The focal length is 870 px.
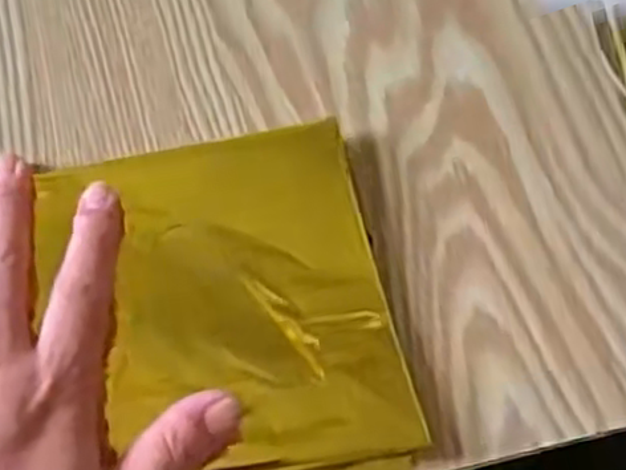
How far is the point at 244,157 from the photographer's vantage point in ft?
1.112

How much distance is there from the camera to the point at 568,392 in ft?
1.082

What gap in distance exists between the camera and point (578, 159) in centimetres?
37.0

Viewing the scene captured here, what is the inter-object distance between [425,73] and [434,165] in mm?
42

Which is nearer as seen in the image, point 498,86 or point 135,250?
point 135,250

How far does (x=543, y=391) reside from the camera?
328 mm

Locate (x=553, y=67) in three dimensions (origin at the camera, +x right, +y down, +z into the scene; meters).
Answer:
(0.097, -0.069, 0.383)

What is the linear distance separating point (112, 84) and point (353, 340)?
140 millimetres

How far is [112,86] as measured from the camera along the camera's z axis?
0.347 metres

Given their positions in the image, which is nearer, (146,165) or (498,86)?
(146,165)

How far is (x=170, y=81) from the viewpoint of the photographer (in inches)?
13.87

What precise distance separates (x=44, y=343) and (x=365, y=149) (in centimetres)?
14.9

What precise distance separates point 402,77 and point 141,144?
0.365 feet

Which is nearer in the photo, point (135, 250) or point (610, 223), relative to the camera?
point (135, 250)

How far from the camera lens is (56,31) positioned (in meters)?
0.352

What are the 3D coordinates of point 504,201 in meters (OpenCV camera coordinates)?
(0.072, -0.013, 0.355)

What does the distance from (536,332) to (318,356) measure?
8.2cm

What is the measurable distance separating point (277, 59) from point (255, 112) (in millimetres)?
28

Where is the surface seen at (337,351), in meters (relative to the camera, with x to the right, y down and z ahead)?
(0.008, 0.041, 0.314)

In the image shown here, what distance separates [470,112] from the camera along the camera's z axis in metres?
0.368

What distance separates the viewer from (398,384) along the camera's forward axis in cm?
31.2
